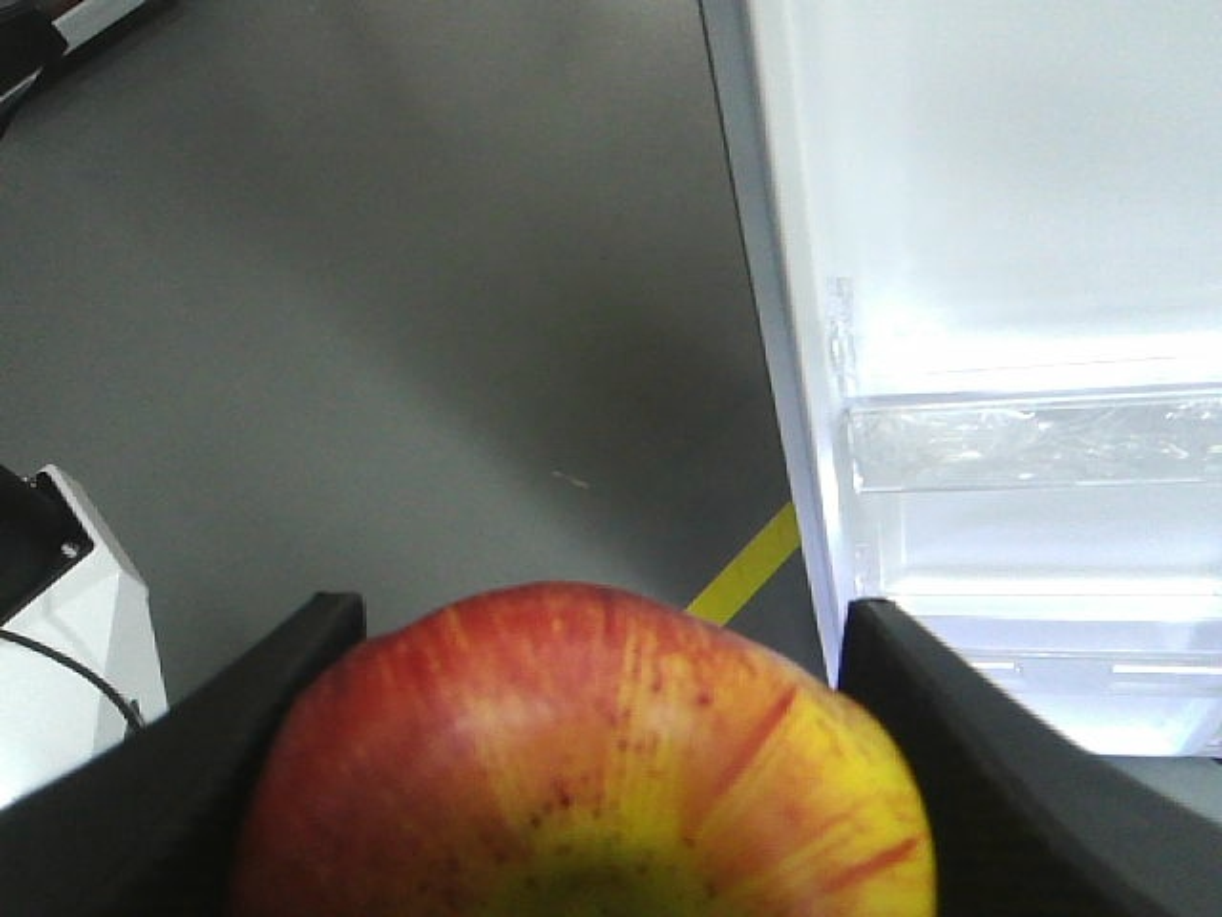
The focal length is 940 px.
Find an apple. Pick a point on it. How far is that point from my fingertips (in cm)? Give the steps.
Where the fingertips would meet: at (614, 660), depth: about 12.0 cm
Apple: at (569, 749), depth: about 8.1 cm
Forward = object depth - fingertip depth = 8.1 - 12.0 = -3.9 cm
Right of the fingertips: about -0.4 cm
Down from the fingertips: about -0.2 cm
Straight-line distance = sqrt(forward^2 + right^2 + down^2) = sqrt((-3.9)^2 + (-0.4)^2 + (-0.2)^2) = 3.9 cm
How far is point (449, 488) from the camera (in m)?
1.451
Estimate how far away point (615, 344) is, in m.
1.590
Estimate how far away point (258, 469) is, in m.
1.569
